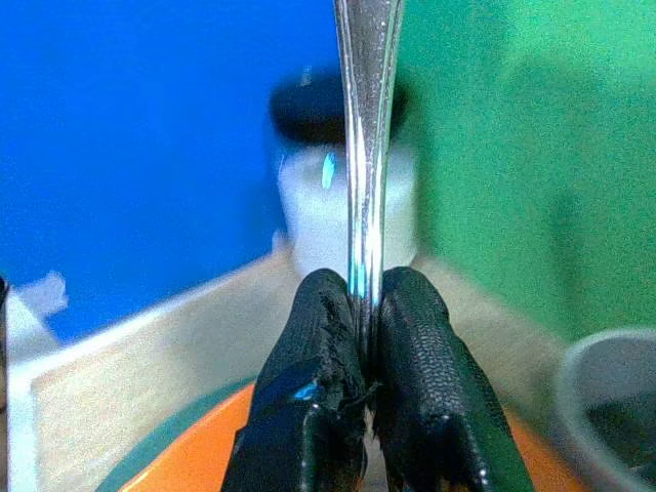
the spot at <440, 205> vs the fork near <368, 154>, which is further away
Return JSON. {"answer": "spot at <440, 205>"}
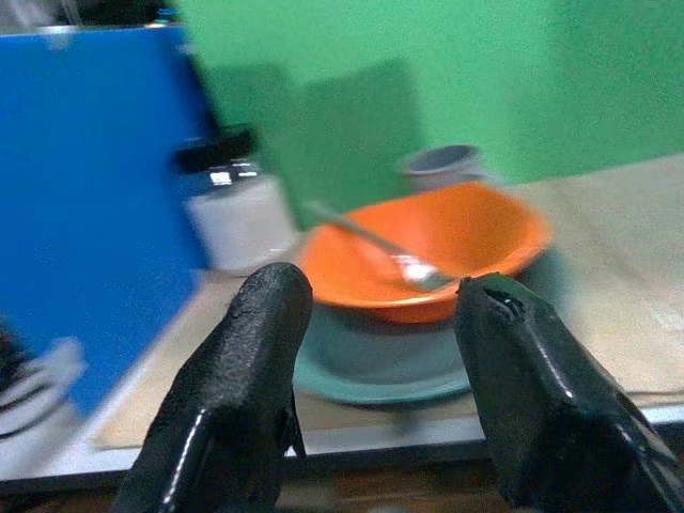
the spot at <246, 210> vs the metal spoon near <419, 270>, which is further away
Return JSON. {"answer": "spot at <246, 210>"}
